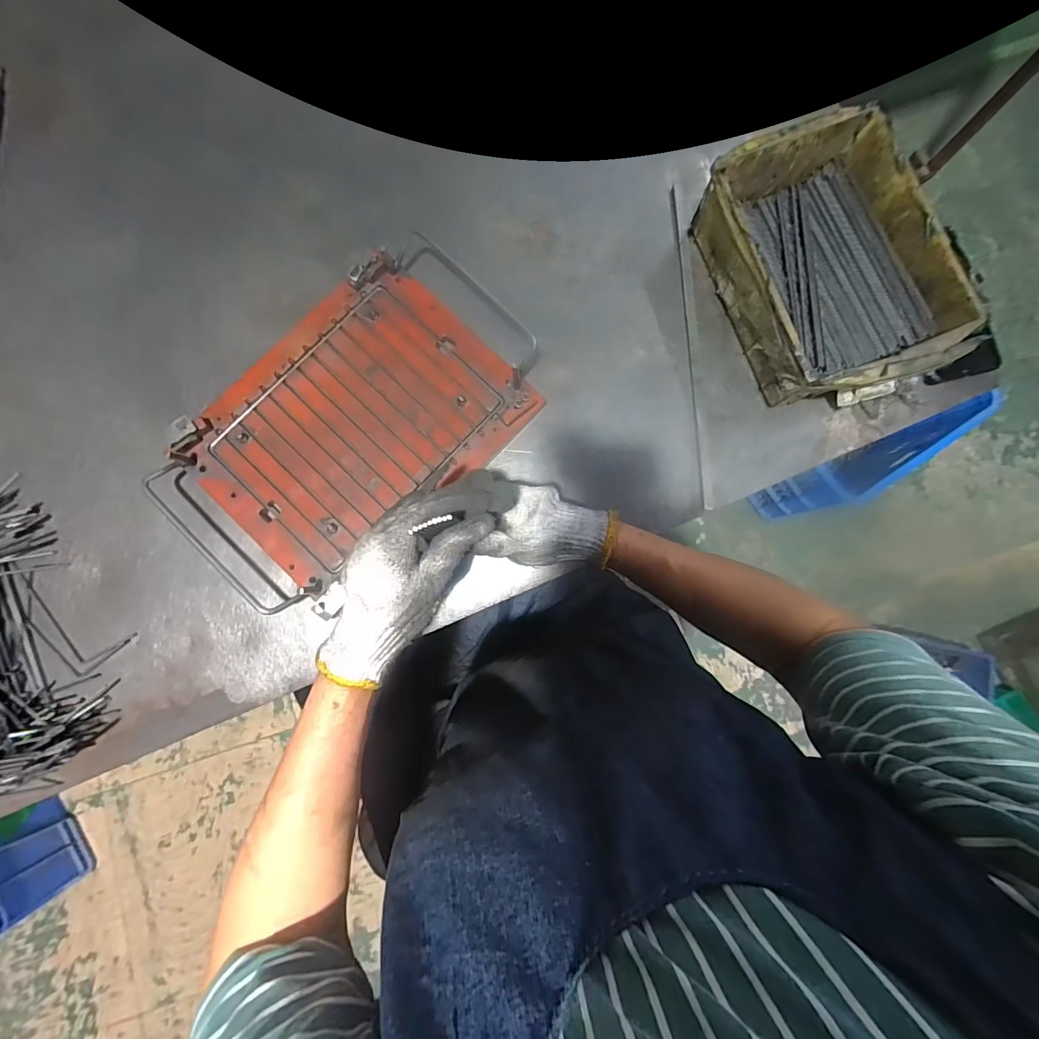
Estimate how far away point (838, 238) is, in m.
0.406
